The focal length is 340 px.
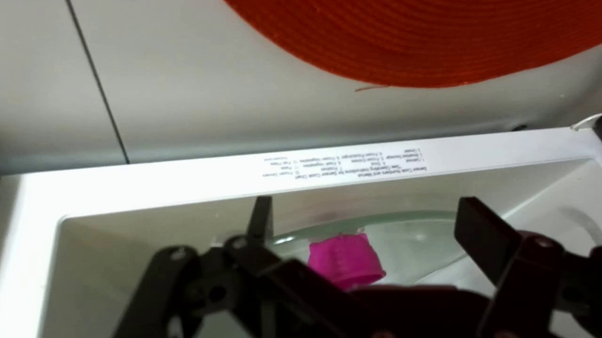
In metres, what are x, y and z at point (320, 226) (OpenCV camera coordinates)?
(0.013, 0.042, 0.255)

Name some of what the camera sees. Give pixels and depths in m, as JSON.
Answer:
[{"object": "pink vessel", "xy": [345, 258], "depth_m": 0.245}]

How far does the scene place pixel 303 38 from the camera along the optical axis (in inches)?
7.51

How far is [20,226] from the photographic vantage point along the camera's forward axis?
0.192 metres

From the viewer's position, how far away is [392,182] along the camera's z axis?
0.248m

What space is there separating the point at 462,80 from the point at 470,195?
4.25 inches

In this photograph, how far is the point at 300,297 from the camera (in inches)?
3.25

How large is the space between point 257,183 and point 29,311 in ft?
0.443

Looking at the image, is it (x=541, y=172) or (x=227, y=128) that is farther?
(x=541, y=172)

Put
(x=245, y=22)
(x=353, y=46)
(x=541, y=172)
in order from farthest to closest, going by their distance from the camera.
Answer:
(x=541, y=172) > (x=353, y=46) > (x=245, y=22)

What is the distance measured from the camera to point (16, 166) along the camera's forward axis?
0.790 feet

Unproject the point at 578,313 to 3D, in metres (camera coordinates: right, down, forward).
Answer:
(0.091, 0.048, 0.114)

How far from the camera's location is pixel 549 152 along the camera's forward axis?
0.920 feet

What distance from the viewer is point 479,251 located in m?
0.141

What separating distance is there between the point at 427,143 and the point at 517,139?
0.270ft

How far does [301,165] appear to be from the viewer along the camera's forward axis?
238 mm

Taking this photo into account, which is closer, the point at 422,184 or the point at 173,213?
the point at 173,213

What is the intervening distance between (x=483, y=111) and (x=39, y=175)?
1.090ft
